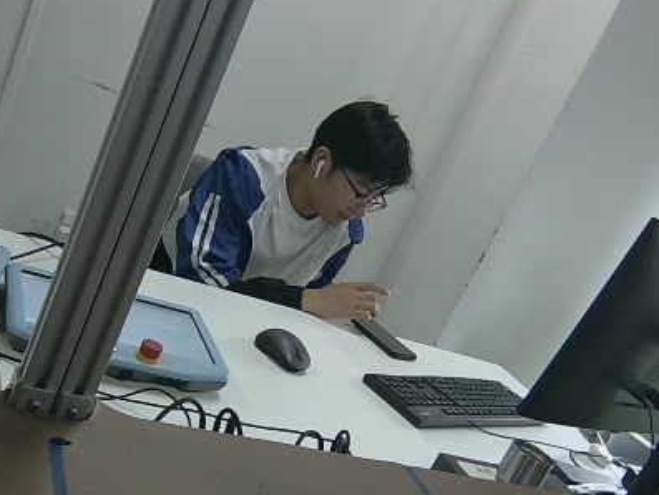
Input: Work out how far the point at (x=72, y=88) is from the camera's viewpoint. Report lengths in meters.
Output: Its depth is about 2.389 meters.
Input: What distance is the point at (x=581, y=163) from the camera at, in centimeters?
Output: Looks like 245.4 centimeters.
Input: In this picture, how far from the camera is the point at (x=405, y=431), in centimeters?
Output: The depth is 121.7 centimeters.
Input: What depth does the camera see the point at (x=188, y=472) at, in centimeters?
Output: It's about 63.7 centimeters away.
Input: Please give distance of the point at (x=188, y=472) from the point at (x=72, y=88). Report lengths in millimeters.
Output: Looks like 2000 millimeters.
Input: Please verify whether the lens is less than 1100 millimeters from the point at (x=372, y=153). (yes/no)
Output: No
